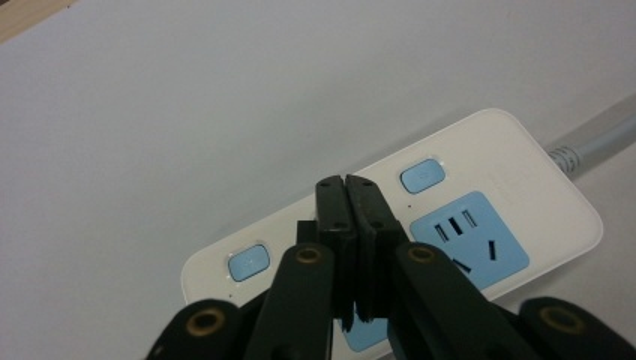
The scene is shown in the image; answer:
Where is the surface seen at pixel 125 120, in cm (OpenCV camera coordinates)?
(-13.1, -4.0, 21.9)

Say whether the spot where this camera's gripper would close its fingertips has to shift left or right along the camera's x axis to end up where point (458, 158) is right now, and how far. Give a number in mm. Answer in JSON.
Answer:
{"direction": "right", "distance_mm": 52}

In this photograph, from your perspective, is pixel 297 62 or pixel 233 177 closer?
pixel 233 177

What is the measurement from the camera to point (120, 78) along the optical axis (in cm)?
23.4

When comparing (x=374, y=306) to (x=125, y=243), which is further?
(x=125, y=243)

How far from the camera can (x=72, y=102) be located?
233mm

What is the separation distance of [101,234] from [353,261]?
0.579 ft

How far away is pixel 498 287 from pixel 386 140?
0.09m

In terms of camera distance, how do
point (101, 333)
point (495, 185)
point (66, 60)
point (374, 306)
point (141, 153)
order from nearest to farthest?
point (374, 306)
point (495, 185)
point (101, 333)
point (141, 153)
point (66, 60)

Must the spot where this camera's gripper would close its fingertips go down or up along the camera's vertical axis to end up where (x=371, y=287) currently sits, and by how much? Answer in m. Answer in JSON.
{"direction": "down", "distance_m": 0.018}

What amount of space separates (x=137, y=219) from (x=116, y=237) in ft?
0.05

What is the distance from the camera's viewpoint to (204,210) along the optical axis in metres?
0.19

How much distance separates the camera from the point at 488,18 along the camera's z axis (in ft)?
0.67

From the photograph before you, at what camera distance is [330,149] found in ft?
0.62

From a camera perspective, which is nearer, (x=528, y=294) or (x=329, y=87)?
(x=528, y=294)

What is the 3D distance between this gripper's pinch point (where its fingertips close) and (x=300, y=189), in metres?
0.07

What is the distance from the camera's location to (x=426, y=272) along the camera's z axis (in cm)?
6.5

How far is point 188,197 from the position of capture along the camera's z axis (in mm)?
191

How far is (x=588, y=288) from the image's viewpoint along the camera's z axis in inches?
5.64

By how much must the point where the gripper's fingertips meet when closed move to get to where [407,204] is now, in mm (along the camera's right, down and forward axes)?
(28, 3, 26)

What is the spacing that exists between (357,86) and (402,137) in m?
0.04

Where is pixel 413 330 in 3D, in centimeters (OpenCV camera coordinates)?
(1.9, 3.0, 6.5)

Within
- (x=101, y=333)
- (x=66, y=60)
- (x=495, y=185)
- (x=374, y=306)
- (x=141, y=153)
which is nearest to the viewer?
(x=374, y=306)

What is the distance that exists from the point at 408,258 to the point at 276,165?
0.13 metres

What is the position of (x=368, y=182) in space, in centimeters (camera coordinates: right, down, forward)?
(1.6, 0.1, 10.4)

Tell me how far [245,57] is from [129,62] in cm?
9.1

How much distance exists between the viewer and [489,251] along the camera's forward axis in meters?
0.13
